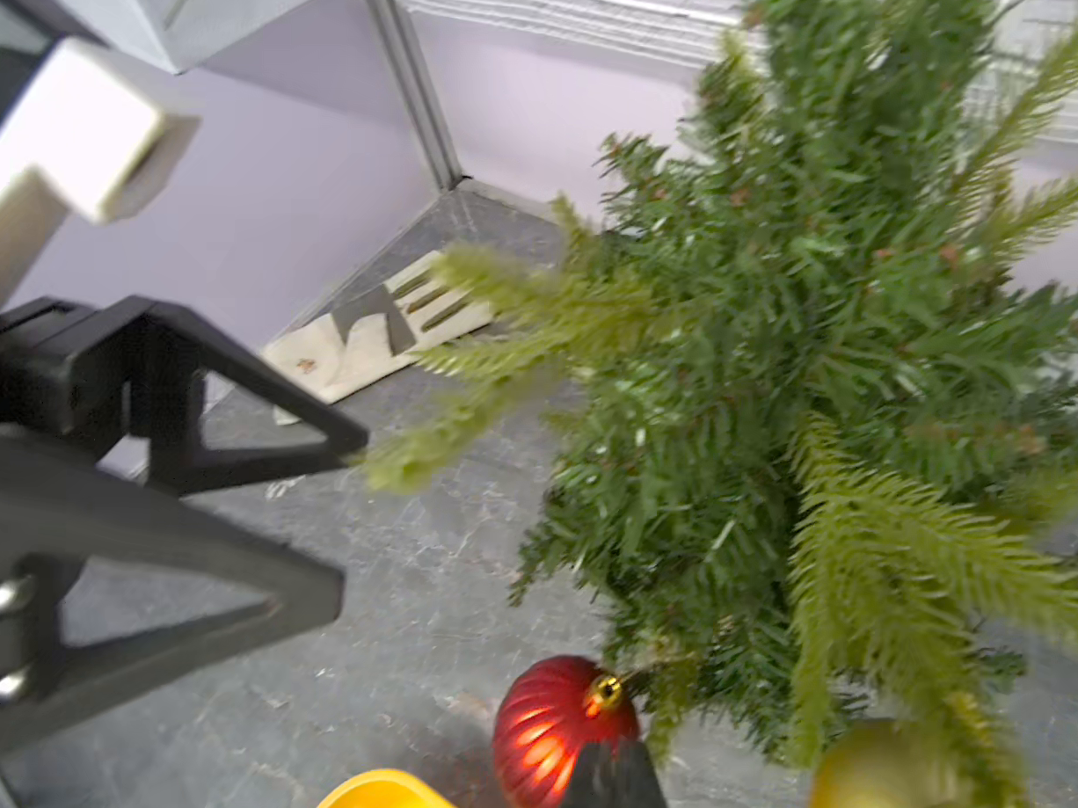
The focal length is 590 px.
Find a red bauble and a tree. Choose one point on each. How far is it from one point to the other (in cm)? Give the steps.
Red bauble: at (568, 707), depth ≈ 21.5 cm
Tree: at (843, 425), depth ≈ 21.1 cm
Difference in the image plane ≈ 13.7 cm
Depth difference = 21.5 - 21.1 = 0.4 cm
Distance = √(difference in the image plane² + depth difference²) = √(13.7² + 0.4²) = 13.7 cm
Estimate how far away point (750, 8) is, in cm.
14.3
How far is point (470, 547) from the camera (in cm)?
51.7
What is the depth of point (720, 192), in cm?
19.7
